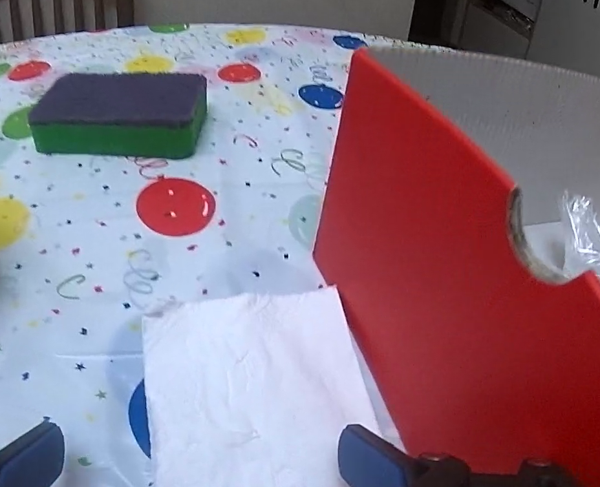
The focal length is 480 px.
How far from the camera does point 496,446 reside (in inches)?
4.60

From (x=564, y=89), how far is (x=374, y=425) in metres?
0.19

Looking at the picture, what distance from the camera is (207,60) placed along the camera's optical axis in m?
0.39

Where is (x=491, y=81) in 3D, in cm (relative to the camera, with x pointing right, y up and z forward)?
(8.6, 7.3, 19.4)

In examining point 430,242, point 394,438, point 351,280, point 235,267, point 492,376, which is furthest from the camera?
point 235,267

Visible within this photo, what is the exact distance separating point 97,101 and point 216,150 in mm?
80

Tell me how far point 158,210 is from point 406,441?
162 millimetres

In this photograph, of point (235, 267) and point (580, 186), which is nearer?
point (235, 267)

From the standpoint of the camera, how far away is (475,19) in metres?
2.50

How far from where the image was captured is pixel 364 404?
171 millimetres

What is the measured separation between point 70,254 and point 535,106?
238mm

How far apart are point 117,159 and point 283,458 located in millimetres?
199

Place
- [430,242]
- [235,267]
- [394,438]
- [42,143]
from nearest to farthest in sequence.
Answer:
[430,242]
[394,438]
[235,267]
[42,143]

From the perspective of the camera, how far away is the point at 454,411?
0.447 ft

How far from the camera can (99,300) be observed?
0.630 ft

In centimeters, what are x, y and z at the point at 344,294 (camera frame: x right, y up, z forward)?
(1.9, -2.1, 20.3)

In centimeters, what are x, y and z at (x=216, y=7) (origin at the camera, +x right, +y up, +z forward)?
(-16.8, 56.4, 103.2)

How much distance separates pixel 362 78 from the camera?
0.524 feet

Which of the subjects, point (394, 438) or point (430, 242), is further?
point (394, 438)

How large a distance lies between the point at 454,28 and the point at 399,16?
1.82 meters

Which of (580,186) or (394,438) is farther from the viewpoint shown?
(580,186)

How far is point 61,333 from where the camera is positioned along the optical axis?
175 mm

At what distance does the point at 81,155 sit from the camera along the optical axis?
26.9 centimetres
